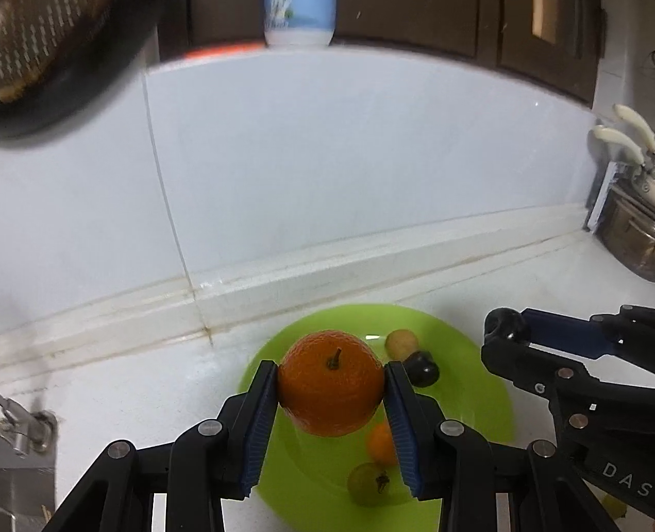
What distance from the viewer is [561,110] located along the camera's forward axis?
32.3cm

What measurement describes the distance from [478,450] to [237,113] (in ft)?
0.799

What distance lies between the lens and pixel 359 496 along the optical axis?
0.159 metres

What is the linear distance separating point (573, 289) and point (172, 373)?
51.3cm

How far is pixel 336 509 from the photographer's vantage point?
0.159 meters

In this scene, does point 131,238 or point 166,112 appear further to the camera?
point 131,238

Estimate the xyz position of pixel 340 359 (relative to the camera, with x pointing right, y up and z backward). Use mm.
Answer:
(4, -31, -102)

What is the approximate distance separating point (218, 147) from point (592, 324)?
0.868 ft

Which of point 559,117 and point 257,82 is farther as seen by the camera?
point 559,117

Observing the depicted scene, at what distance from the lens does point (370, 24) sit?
257mm

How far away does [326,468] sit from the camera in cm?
18.9

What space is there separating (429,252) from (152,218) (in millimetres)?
293

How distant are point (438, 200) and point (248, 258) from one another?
214 mm

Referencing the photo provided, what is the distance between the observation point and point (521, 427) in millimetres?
208

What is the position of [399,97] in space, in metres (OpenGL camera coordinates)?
(0.063, 0.152, -0.249)

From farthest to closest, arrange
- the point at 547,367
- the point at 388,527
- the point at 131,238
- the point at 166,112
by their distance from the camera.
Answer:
the point at 131,238 > the point at 166,112 > the point at 388,527 > the point at 547,367

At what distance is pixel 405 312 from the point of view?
29.4 cm

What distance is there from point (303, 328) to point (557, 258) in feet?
1.386

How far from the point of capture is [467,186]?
342 mm

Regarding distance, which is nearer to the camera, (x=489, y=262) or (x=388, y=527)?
(x=388, y=527)

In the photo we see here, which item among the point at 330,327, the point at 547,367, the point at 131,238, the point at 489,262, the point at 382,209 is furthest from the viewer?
the point at 489,262

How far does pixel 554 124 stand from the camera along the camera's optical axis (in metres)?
0.334

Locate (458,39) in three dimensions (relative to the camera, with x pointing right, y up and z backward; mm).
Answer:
(157, 281, -290)
